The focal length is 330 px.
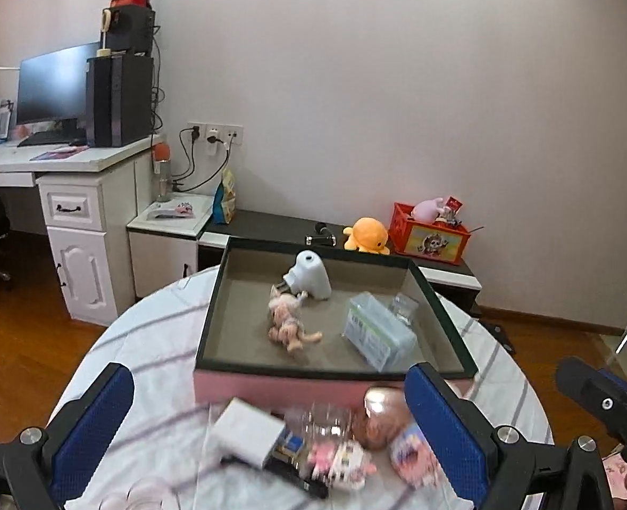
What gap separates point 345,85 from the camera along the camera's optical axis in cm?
125.2

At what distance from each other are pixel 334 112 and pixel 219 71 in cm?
51.7

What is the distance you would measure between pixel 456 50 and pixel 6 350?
234.5 cm

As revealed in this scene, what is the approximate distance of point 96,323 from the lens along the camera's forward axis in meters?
1.152

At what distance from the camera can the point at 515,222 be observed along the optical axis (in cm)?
153.8

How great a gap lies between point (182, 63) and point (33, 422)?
5.029ft

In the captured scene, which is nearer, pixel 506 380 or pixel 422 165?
pixel 506 380

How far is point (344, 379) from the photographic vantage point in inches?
10.62

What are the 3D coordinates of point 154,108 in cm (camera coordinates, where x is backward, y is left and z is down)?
(-125.0, 69.3, -67.6)

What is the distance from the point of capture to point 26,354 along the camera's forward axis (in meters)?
0.891

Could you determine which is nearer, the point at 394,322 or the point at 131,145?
the point at 394,322

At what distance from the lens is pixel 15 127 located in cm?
115.5

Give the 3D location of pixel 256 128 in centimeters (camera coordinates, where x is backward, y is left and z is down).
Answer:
(-132.4, 23.4, -54.9)

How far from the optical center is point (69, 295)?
107.7 centimetres

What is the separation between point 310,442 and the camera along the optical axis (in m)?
0.245

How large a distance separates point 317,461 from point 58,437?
0.221m

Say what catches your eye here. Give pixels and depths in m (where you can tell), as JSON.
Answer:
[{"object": "pink block toy", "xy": [412, 455], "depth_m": 0.226}, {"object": "clear blue-green case", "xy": [378, 331]}, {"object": "monitor", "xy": [52, 85], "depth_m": 0.988}, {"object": "small doll", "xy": [288, 321], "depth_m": 0.337}, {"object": "white box", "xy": [248, 433], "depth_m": 0.221}]

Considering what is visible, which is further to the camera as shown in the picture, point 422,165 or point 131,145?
point 422,165
